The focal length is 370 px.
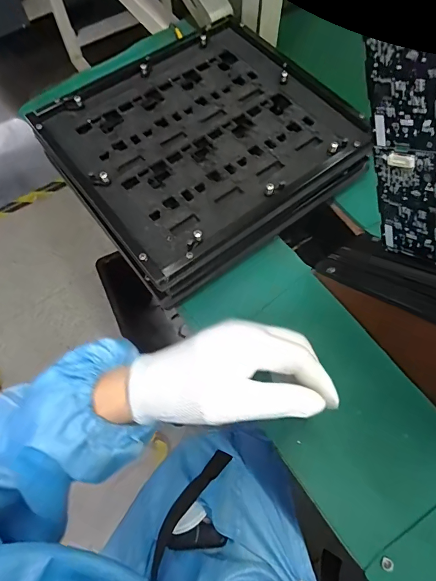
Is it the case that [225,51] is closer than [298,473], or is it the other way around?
[298,473]

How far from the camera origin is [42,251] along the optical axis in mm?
1183

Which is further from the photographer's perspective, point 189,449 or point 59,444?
point 189,449

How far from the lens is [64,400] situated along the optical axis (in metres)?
0.260

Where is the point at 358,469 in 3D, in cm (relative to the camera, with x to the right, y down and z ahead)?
(12.9, 16.5, 34.5)

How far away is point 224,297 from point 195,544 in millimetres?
290

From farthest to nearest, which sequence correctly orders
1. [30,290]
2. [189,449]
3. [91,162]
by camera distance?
[30,290] > [189,449] > [91,162]

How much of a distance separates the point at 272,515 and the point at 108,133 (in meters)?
0.495

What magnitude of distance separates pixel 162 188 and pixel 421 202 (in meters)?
0.241

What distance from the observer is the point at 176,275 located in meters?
0.344

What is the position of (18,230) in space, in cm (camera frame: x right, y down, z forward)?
(-63.4, -19.2, 118.9)

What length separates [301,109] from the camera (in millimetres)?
434

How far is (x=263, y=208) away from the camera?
1.209 ft

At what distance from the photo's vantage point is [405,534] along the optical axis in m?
0.320

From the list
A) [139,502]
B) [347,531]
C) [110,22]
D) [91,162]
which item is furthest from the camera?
[110,22]

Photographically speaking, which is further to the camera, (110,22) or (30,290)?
(110,22)

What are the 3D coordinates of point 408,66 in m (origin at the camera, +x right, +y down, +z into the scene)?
(0.127, -0.150, 0.249)

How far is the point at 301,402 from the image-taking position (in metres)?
0.256

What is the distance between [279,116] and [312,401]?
328 millimetres

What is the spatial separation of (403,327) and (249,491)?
0.922 feet

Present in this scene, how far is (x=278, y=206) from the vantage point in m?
0.379

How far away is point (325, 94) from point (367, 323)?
27.2 cm

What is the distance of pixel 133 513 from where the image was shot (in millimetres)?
459
